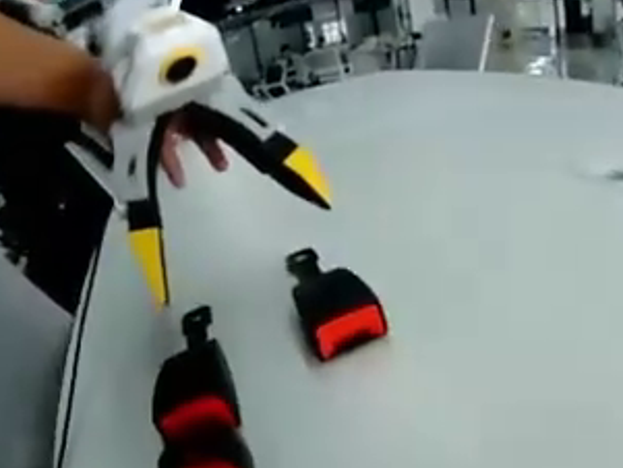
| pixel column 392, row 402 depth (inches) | 8.8 |
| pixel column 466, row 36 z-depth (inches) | 56.2 |
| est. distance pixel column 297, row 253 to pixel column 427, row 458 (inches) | 9.5 |
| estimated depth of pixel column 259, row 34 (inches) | 233.9 |
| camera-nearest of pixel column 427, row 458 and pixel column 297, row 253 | pixel column 427, row 458 |
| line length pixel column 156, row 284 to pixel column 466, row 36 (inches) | 59.8 |
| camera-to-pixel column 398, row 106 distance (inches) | 38.0 |
